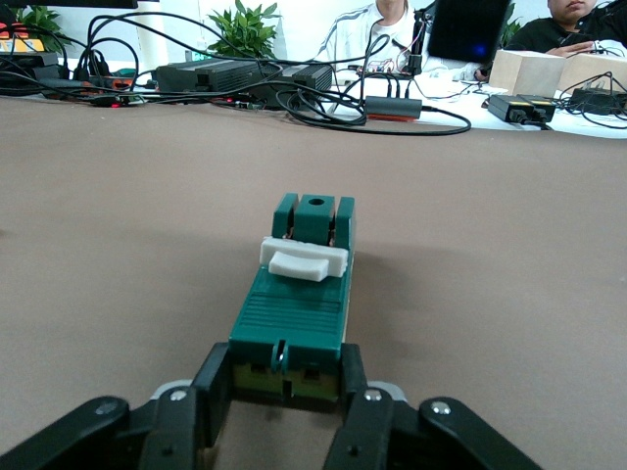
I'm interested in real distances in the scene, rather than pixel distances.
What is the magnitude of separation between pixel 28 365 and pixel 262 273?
0.108 meters

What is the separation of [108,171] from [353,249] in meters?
0.273

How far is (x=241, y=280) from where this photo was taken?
0.729 ft

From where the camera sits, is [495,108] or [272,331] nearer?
[272,331]

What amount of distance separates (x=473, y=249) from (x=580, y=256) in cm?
7.3

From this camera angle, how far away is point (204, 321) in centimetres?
19.1

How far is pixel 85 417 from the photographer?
103mm

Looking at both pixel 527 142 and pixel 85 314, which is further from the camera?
pixel 527 142

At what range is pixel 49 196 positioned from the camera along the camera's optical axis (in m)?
0.316

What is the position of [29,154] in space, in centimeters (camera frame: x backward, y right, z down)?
(-40.8, -31.1, -9.2)

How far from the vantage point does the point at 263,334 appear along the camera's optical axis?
5.68 inches

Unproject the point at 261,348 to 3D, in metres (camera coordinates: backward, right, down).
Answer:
(-0.142, -0.021, 0.041)

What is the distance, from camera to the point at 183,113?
1.973 feet

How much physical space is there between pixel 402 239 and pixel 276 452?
17.4 centimetres

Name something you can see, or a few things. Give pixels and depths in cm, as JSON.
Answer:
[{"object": "switch", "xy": [294, 312], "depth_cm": 15.4}]

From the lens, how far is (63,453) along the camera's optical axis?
3.53 inches

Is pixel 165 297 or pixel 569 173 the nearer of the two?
pixel 165 297

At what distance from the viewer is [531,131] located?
0.574m
